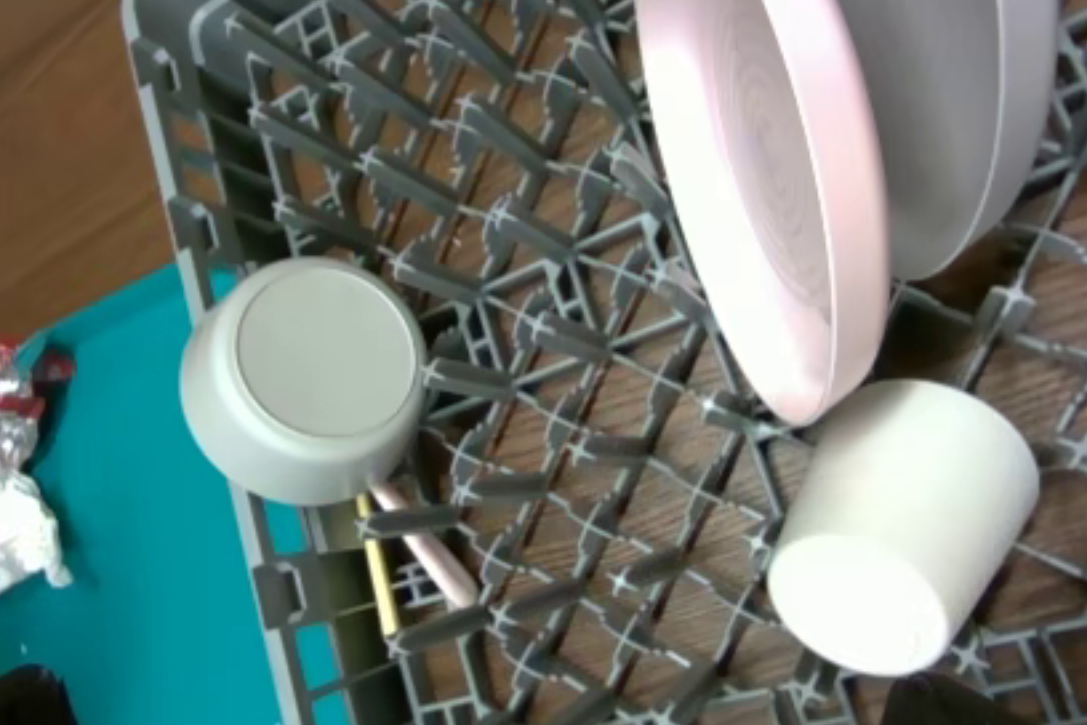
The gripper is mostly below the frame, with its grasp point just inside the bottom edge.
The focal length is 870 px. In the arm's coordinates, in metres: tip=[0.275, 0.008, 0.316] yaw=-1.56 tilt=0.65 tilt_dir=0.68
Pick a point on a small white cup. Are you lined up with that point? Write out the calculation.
Small white cup: at (917, 497)
Spot straight below the gripper: (769, 530)
Gap right in the picture ~ 0.050 m
Gap up in the picture ~ 0.016 m
Picture right, in the arm's axes = (cos(yaw), sin(yaw)) = (cos(-1.56), sin(-1.56)) = (0.011, -1.000)
Picture up, in the arm's axes = (-sin(yaw), cos(yaw)) = (1.000, 0.011)
Move = gap right * picture right + gap up * picture up = 0.050 * (0.011, -1.000) + 0.016 * (1.000, 0.011) = (0.017, -0.050) m
Goal = tip + move = (0.275, 0.008) + (0.017, -0.050) = (0.292, -0.042) m
Distance to move = sqrt(0.017**2 + (-0.050)**2) = 0.053 m
Lined up (within 0.02 m)? 0.053 >= 0.02, so no
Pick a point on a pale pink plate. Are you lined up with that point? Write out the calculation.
Pale pink plate: at (752, 70)
Spot straight below the gripper: (769, 530)
Gap right in the picture ~ 0.000 m
Gap up in the picture ~ 0.171 m
Picture right, in the arm's axes = (cos(yaw), sin(yaw)) = (cos(-1.56), sin(-1.56)) = (0.011, -1.000)
Picture up, in the arm's axes = (-sin(yaw), cos(yaw)) = (1.000, 0.011)
Move = gap right * picture right + gap up * picture up = 0.000 * (0.011, -1.000) + 0.171 * (1.000, 0.011) = (0.171, 0.002) m
Goal = tip + move = (0.275, 0.008) + (0.171, 0.002) = (0.446, 0.010) m
Distance to move = sqrt(0.171**2 + 0.002**2) = 0.171 m
Lined up (within 0.02 m)? 0.171 >= 0.02, so no
